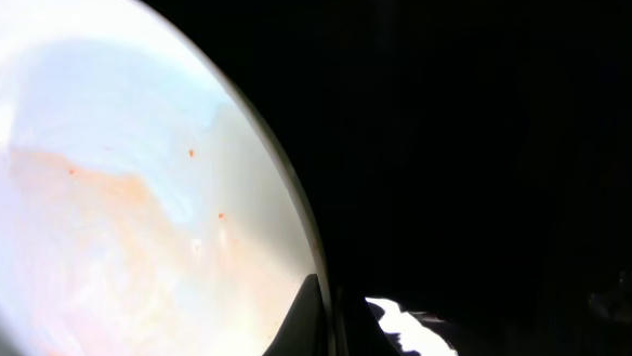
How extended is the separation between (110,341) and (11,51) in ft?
0.36

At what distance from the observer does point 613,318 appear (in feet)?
0.28

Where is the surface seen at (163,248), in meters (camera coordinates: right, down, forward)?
(-0.050, 0.023, 0.115)

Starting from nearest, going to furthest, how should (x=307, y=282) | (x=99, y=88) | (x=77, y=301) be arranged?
(x=307, y=282) < (x=99, y=88) < (x=77, y=301)

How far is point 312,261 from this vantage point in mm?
99

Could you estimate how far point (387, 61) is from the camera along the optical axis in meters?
0.09

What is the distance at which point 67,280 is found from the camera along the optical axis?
5.26 inches

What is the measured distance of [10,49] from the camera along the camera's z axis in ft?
0.38

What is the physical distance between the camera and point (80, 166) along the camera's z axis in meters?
0.12

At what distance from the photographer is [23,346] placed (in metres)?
0.15

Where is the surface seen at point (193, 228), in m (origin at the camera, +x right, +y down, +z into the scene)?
(-0.038, 0.016, 0.109)

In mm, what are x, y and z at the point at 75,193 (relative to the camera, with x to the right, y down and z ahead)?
(-84, 5, 123)

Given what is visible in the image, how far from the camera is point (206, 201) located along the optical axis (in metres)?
0.11

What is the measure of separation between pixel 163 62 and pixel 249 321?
0.08 metres

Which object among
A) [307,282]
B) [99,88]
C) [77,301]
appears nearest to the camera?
[307,282]

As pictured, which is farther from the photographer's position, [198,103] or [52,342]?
[52,342]

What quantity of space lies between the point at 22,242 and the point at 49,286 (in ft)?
0.07

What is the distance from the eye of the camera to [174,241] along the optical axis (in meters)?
0.11

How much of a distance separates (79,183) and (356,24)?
106 mm

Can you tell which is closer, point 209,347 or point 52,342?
point 209,347

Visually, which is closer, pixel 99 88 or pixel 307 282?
pixel 307 282

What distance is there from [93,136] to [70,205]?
2.9 centimetres
